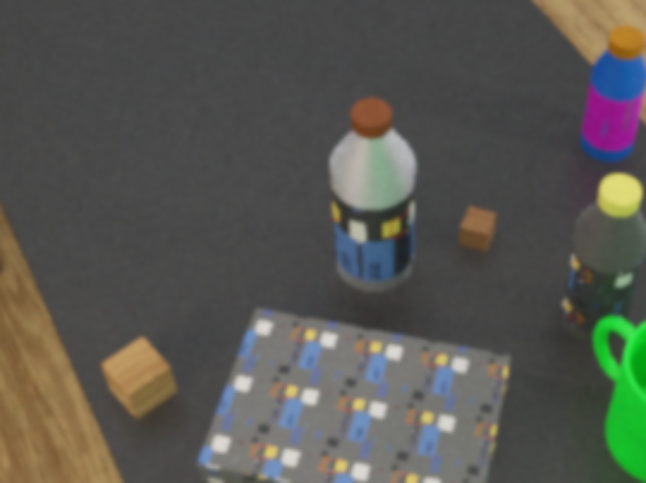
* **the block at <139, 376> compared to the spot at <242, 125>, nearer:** block at <139, 376>
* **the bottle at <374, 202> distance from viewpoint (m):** 0.92
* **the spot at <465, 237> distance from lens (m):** 1.03
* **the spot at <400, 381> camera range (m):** 0.92
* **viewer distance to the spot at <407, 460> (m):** 0.88
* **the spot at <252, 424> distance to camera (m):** 0.91
